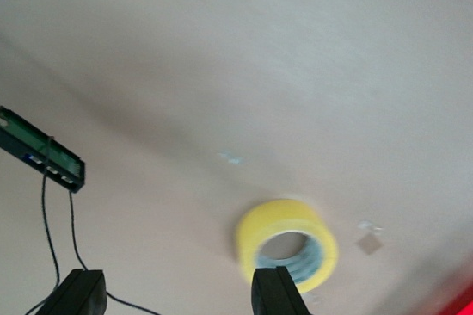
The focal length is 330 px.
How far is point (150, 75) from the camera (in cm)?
36.1
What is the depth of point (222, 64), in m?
0.357
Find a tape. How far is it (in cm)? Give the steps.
Pixel: (277, 217)
Edges: (237, 233), (337, 254)
Apparent span = sqrt((337 - 237)**2 + (254 - 233)**2) = 102 px
Real span ~ 12.1 cm
Distance = focal length * real span / apparent span = 330 * 12.1 / 102 = 39.1 cm
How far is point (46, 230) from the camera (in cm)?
42.5
